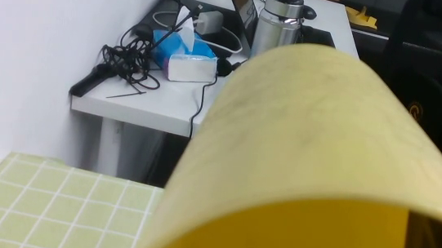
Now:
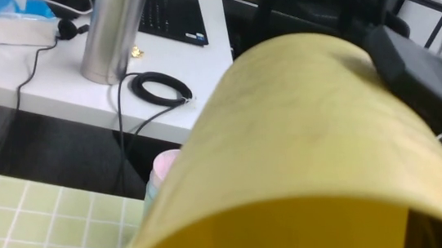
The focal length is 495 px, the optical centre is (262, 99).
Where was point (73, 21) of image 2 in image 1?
[228, 59]
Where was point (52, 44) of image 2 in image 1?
[213, 80]
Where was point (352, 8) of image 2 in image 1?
out of view
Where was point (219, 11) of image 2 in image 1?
[350, 44]
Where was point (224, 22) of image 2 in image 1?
[357, 55]
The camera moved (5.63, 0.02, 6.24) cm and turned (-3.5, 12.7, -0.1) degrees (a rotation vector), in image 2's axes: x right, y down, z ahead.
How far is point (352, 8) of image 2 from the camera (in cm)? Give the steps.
Same point in image 1: out of view, so can't triangulate
Estimated depth ≈ 140.8 cm
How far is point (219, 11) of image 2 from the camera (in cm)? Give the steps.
Same point in image 1: (350, 44)
Lens distortion: small
Without the rotation = (350, 44) rotated by (3.5, -12.7, 0.1) degrees = (240, 14)
Disparity in x = 240 − 219 = 21 px
Pixels from centre = 240 − 262 = -22 px
Depth = (focal length × move right − pixels from centre × move ahead) / disparity = (495 × 5.63 − (-22) × 6.24) / 21 = (2786.85 − (-137.28)) / 21 = 2924.13 / 21 = 139.2 cm
